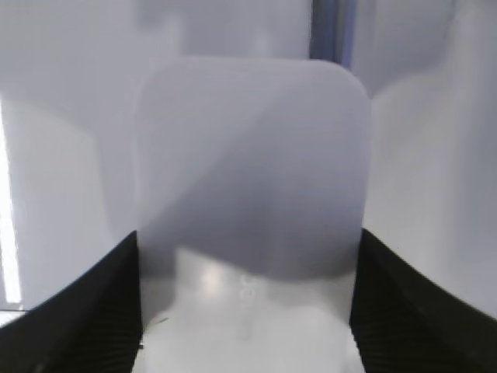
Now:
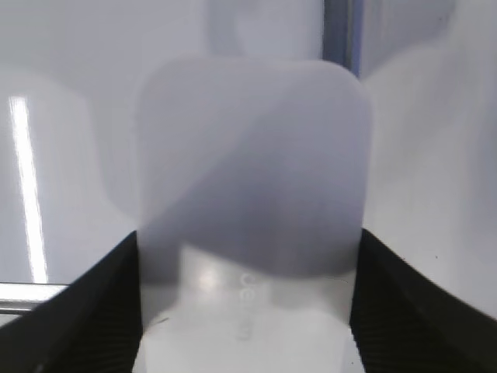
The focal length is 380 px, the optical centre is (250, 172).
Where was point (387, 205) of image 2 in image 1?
[375, 228]
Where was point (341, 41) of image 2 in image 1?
[329, 51]
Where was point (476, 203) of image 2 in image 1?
[467, 227]
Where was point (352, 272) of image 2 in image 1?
on the gripper
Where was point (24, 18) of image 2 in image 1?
out of view
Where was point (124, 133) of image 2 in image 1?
[86, 146]
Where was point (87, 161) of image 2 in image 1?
[43, 176]
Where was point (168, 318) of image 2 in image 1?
moved
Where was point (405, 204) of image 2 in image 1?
[393, 227]
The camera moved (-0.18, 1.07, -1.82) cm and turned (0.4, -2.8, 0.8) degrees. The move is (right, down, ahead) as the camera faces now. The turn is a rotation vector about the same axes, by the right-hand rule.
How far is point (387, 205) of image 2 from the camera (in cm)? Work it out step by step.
In image 1: (375, 228)
Lens distortion: small
With the camera's turn undone = (375, 228) rotated by (-0.4, 2.8, -0.8) degrees = (397, 230)
Disparity in y = 230 − 205 = 25 px
Pixels from centre = 230 − 172 = 58 px
Depth = (focal length × move down − pixels from centre × move ahead) ÷ disparity = (380 × 1.07 − 58 × (-1.82)) ÷ 25 = (406.6 − (-105.56)) ÷ 25 = 512.16 ÷ 25 = 20.5 cm
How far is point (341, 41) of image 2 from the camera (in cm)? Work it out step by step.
In image 1: (329, 51)
Lens distortion: small
With the camera's turn undone = (329, 51) rotated by (-0.4, 2.8, -0.8) degrees = (347, 51)
Disparity in y = 51 − 41 = 10 px
Pixels from centre = 51 − 172 = -121 px
Depth = (focal length × move down − pixels from centre × move ahead) ÷ disparity = (380 × 1.07 − (-121) × (-1.82)) ÷ 10 = (406.6 − 220.22) ÷ 10 = 186.38 ÷ 10 = 18.6 cm
